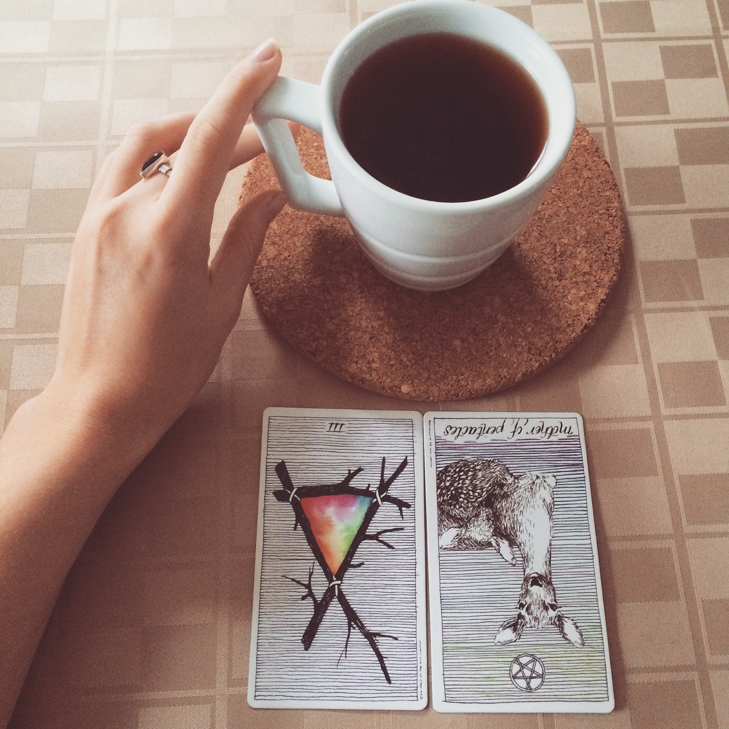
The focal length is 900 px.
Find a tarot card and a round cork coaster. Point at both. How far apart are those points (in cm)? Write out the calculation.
Tarot card: at (339, 563), depth ~ 38.0 cm
Round cork coaster: at (457, 318), depth ~ 39.9 cm
Gap in the image plane ~ 11.7 cm
Depth gap = 39.9 - 38.0 = 1.9 cm
Straight-line distance = sqrt(gap in the image plane**2 + depth gap**2) = sqrt(11.7**2 + 1.9**2) = 11.9 cm
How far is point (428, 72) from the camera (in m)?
0.352
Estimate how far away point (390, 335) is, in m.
0.396
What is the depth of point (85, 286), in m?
0.366
